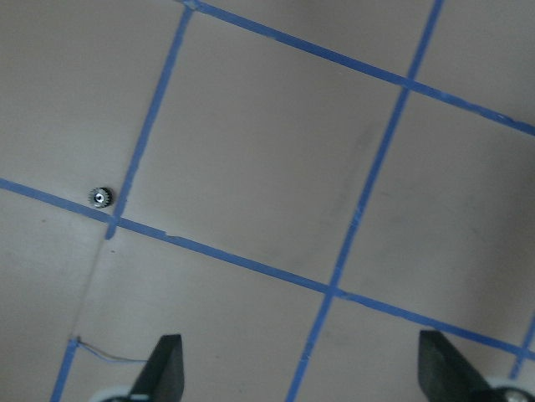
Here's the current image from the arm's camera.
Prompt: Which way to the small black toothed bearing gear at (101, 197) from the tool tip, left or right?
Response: Left

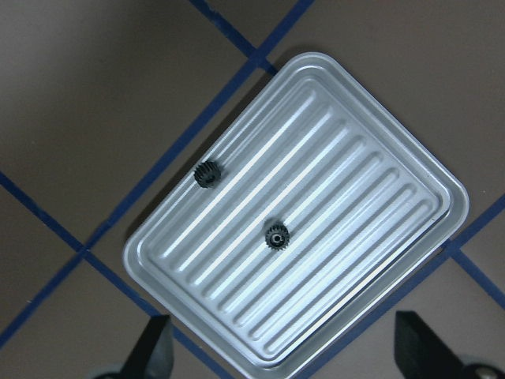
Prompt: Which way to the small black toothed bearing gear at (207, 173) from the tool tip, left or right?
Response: Left

